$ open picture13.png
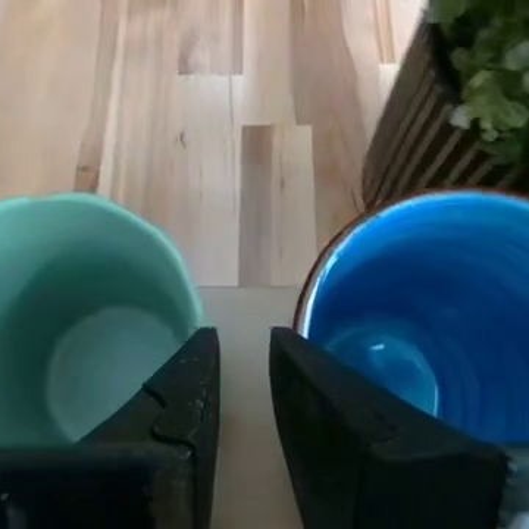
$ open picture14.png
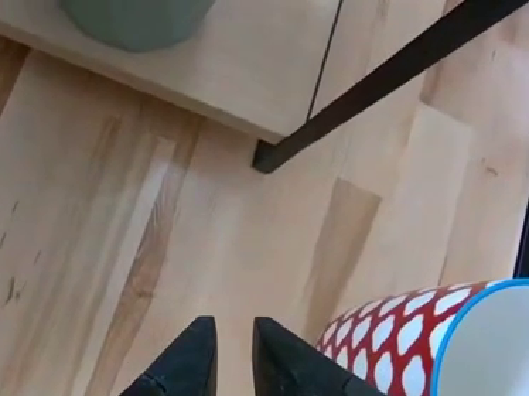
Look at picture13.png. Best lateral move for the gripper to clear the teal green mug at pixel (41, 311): right.
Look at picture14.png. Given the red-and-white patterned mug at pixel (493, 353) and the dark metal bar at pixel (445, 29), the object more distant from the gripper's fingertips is the red-and-white patterned mug.
